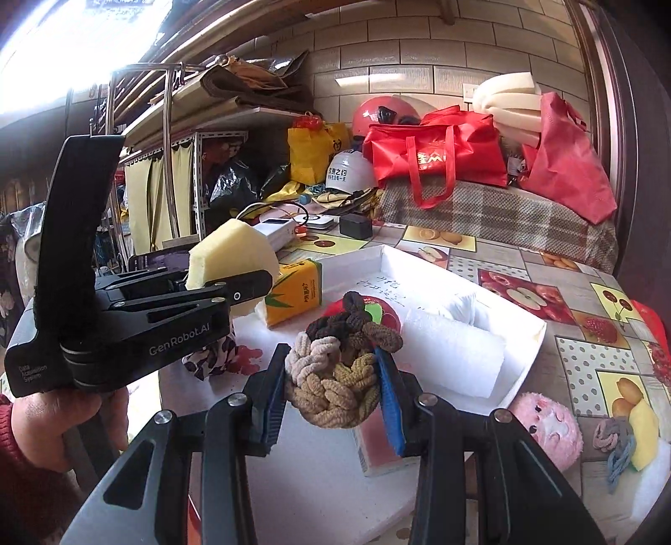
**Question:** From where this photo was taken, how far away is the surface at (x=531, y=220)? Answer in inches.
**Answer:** around 20.0 in

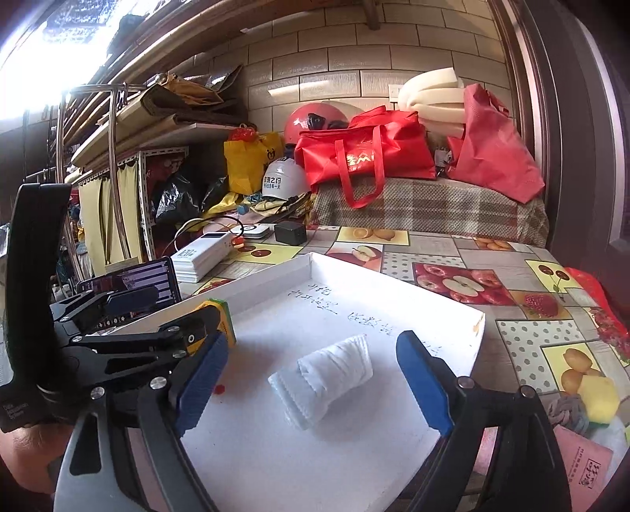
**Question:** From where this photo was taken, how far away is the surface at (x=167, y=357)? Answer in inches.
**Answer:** around 3.9 in

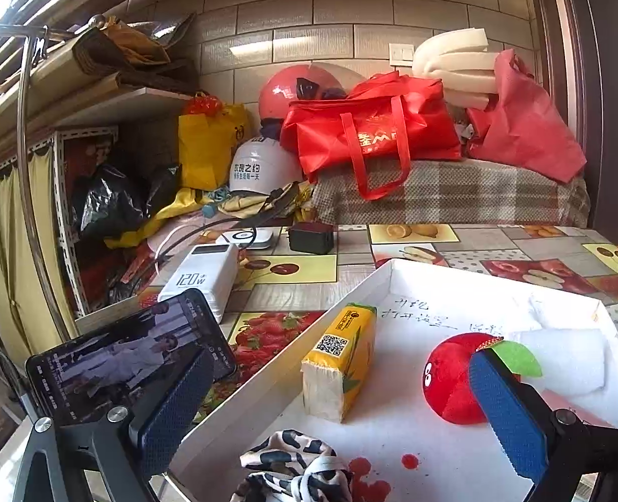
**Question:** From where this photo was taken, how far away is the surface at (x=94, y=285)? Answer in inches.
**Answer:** around 33.2 in

